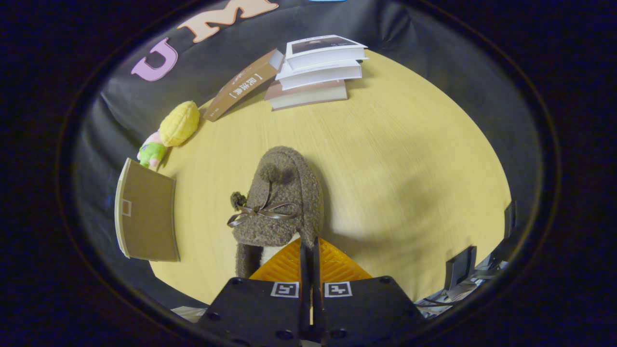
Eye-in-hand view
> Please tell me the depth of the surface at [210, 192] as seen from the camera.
29.0 cm
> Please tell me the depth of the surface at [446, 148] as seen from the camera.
20.6 cm
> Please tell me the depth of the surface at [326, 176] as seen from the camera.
24.2 cm
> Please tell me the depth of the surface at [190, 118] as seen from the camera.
35.1 cm
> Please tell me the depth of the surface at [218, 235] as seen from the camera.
25.3 cm
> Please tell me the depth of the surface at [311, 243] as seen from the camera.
12.8 cm
